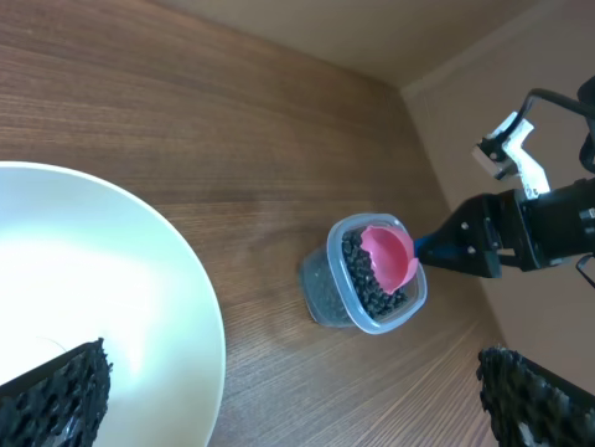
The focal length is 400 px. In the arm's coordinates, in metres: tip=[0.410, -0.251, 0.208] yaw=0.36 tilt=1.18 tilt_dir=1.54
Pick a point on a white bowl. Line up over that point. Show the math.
White bowl: pixel (51, 266)
Going straight down, the gripper lands at: (41, 430)
Offset right in the picture ≈ -0.031 m, ignoring height (the point only appears right of the landing spot because of the viewpoint)
Offset up in the picture ≈ 0.083 m
Picture right, in the arm's axes = (cos(yaw), sin(yaw)) = (cos(0.36), sin(0.36)) = (0.936, 0.352)
Picture up, in the arm's axes = (-sin(yaw), cos(yaw)) = (-0.352, 0.936)
Move = offset right × picture right + offset up × picture up = -0.031 × (0.936, 0.352) + 0.083 × (-0.352, 0.936) = (-0.058, 0.067) m
Goal = tip + move = (0.410, -0.251) + (-0.058, 0.067) = (0.352, -0.184) m
Distance to move = √((-0.058)² + 0.067²) = 0.089 m
Lined up before the move (within 0.02 m)? 0.089 ≥ 0.02, so no
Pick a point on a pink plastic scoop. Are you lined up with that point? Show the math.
Pink plastic scoop: pixel (387, 242)
Going straight down, the gripper lands at: (41, 430)
Offset right in the picture ≈ 0.267 m
Offset up in the picture ≈ 0.204 m
Picture right, in the arm's axes = (cos(yaw), sin(yaw)) = (cos(0.36), sin(0.36)) = (0.936, 0.352)
Picture up, in the arm's axes = (-sin(yaw), cos(yaw)) = (-0.352, 0.936)
Move = offset right × picture right + offset up × picture up = 0.267 × (0.936, 0.352) + 0.204 × (-0.352, 0.936) = (0.178, 0.285) m
Goal = tip + move = (0.410, -0.251) + (0.178, 0.285) = (0.588, 0.034) m
Distance to move = √(0.178² + 0.285²) = 0.336 m
Lined up (within 0.02 m)? 0.336 ≥ 0.02, so no
